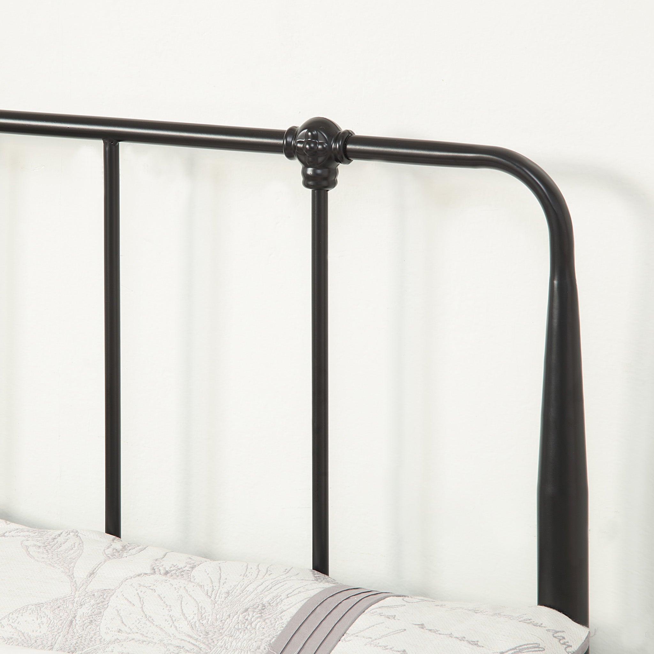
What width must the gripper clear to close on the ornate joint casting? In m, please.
around 0.055 m

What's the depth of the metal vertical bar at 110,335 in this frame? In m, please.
around 0.913 m

